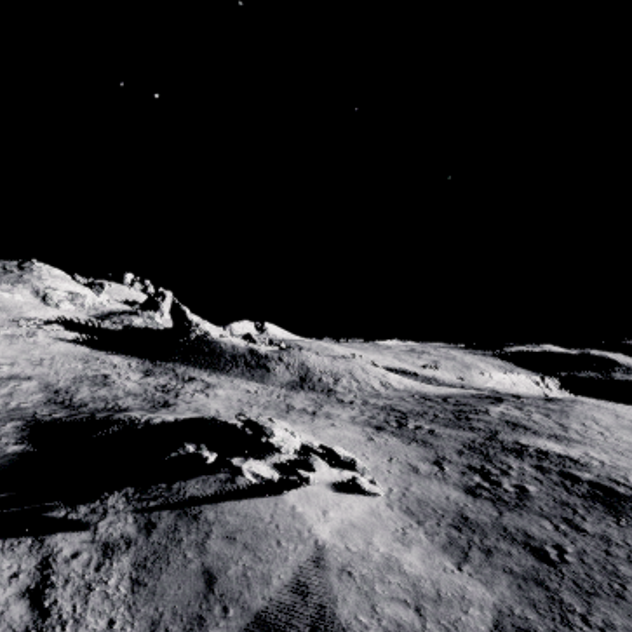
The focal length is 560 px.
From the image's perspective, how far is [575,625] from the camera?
956 cm

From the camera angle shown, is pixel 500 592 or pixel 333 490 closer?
pixel 500 592

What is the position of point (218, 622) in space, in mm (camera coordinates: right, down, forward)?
(-1797, 5664, 9443)

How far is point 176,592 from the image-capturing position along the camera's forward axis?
1018 cm

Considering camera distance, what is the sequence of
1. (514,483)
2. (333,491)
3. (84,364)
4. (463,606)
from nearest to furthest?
(463,606) → (333,491) → (514,483) → (84,364)

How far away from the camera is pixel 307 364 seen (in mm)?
47077

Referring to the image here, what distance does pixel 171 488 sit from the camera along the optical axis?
14.2 metres

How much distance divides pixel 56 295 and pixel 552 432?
5449cm

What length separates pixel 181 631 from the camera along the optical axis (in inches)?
362

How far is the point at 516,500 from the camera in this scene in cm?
1581

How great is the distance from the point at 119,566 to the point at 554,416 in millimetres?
25217

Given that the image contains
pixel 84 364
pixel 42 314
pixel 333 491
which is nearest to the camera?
pixel 333 491

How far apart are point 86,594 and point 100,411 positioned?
688 inches

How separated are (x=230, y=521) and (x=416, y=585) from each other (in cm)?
466

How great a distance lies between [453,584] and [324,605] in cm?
288

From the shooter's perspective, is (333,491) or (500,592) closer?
(500,592)

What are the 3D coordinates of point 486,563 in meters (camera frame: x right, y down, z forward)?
(3.88, 5.65, 11.91)

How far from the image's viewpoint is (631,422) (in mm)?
30045

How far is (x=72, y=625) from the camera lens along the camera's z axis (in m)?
8.96

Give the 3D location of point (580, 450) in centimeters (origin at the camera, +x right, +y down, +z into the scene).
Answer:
(1096, 568, 2256)

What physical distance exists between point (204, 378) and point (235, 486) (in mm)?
27313

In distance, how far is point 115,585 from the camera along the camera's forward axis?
1020 centimetres
